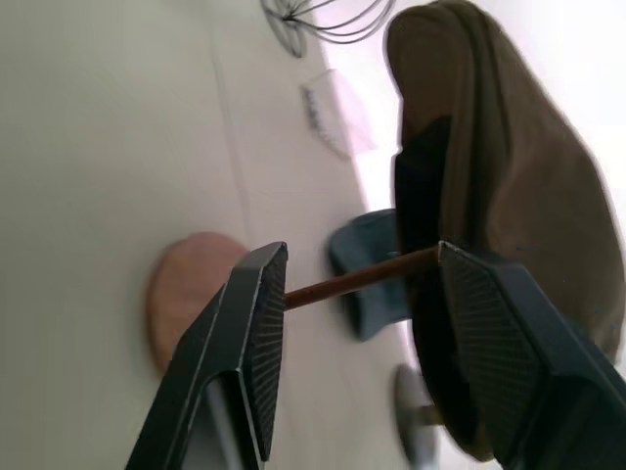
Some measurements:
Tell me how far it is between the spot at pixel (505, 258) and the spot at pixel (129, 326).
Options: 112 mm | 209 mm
209 mm
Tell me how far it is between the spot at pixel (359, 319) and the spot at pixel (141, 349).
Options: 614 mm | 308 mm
308 mm
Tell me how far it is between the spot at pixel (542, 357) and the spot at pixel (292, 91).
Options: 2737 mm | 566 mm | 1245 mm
566 mm
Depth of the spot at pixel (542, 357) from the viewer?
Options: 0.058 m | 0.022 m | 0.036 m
0.058 m
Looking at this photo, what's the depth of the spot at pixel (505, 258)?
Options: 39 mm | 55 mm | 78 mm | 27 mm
78 mm
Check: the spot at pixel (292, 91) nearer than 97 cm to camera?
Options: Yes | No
Yes
